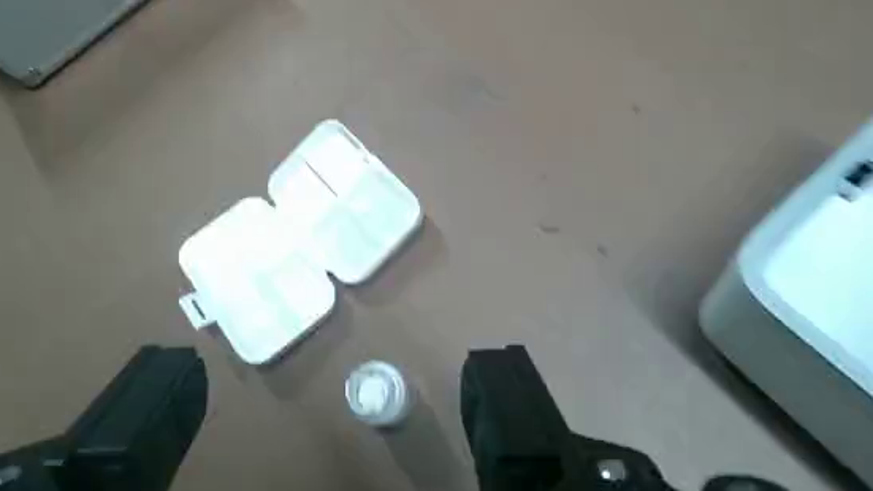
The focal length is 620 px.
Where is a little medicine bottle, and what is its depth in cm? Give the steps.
Location: (374, 392)
Edge pixels: (346, 393), (411, 393)
Size in the image = 411 - 346 = 65 px
True size ~ 3.7 cm
Depth = focal length * true size / size in the image = 620 * 3.7 / 65 = 35.3 cm
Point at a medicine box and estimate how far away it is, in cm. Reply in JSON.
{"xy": [298, 239], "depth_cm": 42.9}
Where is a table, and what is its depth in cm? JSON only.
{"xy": [575, 19], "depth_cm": 46.0}
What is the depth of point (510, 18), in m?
0.48
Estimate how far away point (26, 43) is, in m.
0.55
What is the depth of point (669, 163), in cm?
39.6
